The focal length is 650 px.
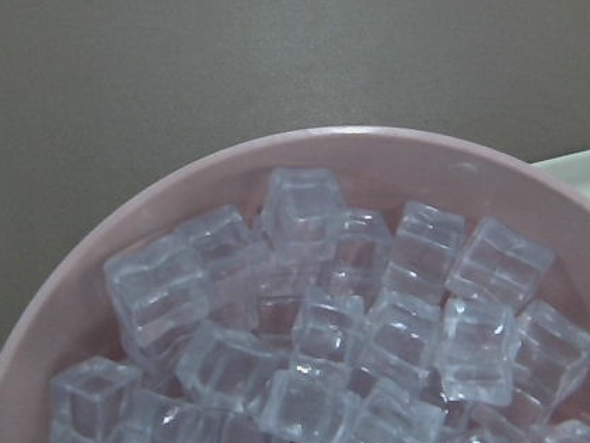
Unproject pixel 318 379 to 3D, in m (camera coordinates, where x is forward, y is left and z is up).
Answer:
(0.202, -0.007, -0.049)

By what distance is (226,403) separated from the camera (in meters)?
0.200

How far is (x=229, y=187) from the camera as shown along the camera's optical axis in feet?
0.644

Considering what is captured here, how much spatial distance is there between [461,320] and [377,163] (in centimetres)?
5.5

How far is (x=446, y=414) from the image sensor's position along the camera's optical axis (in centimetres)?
19.8

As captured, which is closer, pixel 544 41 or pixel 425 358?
pixel 425 358

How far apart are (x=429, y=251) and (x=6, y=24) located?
0.824 feet

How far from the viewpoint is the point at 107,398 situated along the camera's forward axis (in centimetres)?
19.0

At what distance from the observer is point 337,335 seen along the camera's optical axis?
0.207 m

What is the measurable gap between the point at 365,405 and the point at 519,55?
0.644 feet

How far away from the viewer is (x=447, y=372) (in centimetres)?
19.9

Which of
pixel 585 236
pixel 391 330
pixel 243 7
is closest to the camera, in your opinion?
pixel 585 236

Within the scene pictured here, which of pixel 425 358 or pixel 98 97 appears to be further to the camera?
pixel 98 97

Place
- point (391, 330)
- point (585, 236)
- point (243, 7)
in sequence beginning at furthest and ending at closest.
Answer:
point (243, 7) → point (391, 330) → point (585, 236)

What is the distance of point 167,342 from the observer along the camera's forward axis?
0.197 m

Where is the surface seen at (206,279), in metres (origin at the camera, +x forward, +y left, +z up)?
(0.197, 0.027, -0.018)

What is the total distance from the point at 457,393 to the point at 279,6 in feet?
0.698

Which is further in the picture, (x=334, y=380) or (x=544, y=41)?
(x=544, y=41)

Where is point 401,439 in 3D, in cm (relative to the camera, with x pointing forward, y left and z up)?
(19.5, -3.1, -6.4)

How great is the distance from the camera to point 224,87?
311 mm

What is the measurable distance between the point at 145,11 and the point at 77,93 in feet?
0.181

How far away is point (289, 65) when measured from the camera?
0.313 m

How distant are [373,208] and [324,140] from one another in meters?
0.031
